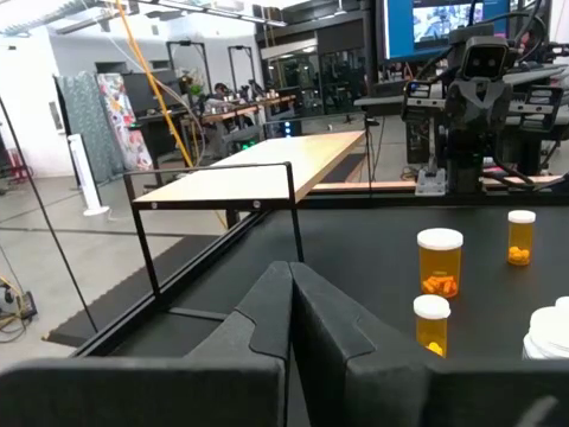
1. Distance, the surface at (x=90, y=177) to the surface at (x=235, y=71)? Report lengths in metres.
2.240 metres
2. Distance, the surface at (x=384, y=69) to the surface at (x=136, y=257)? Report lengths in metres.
2.333 metres
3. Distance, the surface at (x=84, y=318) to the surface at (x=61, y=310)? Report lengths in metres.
0.261 metres
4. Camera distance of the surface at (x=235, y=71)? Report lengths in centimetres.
494.1 centimetres
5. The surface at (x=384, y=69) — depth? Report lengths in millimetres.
1350 millimetres
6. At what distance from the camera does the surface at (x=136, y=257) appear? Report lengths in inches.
115.1 inches
